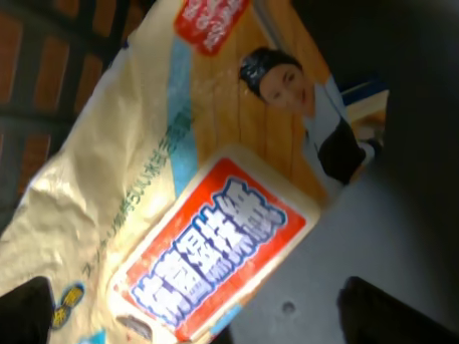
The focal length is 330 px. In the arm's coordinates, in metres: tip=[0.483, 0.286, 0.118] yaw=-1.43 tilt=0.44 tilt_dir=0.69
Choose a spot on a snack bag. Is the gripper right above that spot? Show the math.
Snack bag: pixel (216, 83)
Going straight down, the gripper lands at: (230, 226)
Offset right in the picture: about 0.002 m
Offset up in the picture: about 0.066 m
Picture right, in the arm's axes = (cos(yaw), sin(yaw)) = (cos(-1.43), sin(-1.43)) = (0.140, -0.990)
Picture up, in the arm's axes = (-sin(yaw), cos(yaw)) = (0.990, 0.140)
Move = offset right * picture right + offset up * picture up = 0.002 * (0.140, -0.990) + 0.066 * (0.990, 0.140) = (0.066, 0.007) m
New position = tip + move = (0.483, 0.286) + (0.066, 0.007) = (0.549, 0.293) m
Distance to move = sqrt(0.066^2 + 0.007^2) = 0.066 m
Lined up (within 0.02 m)? 0.066 >= 0.02, so no
